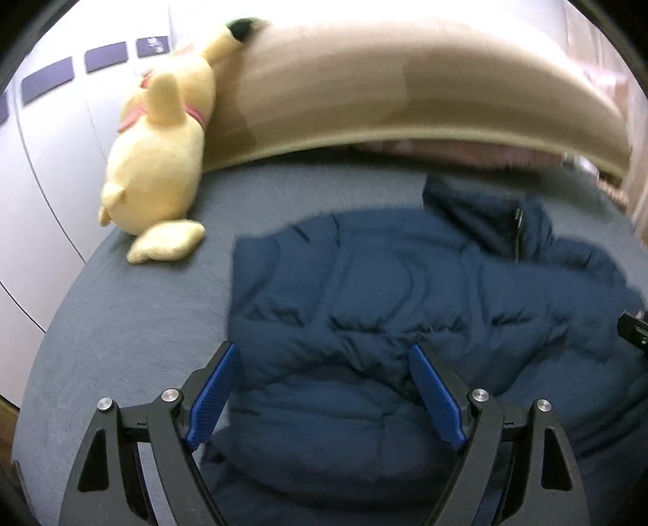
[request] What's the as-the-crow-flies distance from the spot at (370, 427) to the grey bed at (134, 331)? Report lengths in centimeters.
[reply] 24.3cm
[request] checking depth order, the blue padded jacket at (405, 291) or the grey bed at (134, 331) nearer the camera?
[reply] The blue padded jacket
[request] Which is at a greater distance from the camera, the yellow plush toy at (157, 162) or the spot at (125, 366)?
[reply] The yellow plush toy at (157, 162)
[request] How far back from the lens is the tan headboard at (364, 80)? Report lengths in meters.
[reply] 0.272m
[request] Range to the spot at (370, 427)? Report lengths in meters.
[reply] 0.110m
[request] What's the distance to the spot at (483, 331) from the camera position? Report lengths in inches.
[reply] 5.0in
